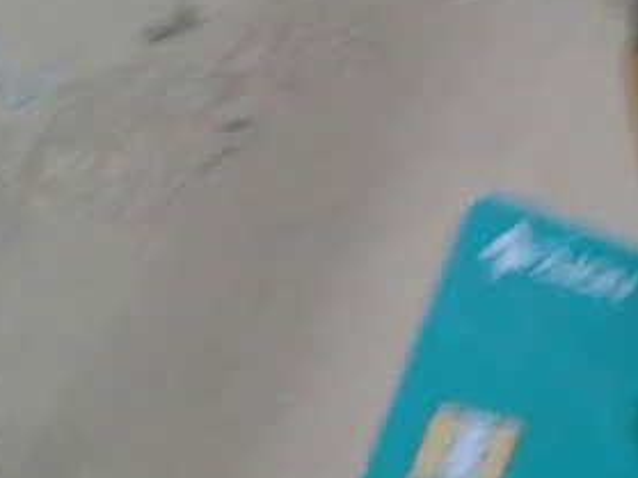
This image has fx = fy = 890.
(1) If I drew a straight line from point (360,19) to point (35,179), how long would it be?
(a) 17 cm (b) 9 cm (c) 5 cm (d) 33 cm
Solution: a
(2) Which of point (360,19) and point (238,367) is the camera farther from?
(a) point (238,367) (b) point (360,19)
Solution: b
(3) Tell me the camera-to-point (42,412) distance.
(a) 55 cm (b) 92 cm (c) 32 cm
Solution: c
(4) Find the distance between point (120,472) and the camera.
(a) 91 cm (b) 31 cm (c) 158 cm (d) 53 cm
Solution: b
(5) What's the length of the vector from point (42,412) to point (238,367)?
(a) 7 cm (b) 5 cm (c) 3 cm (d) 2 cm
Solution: a
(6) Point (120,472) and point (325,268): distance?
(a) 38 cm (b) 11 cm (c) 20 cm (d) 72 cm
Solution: b
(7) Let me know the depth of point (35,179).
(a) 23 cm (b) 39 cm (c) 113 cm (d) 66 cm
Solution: b
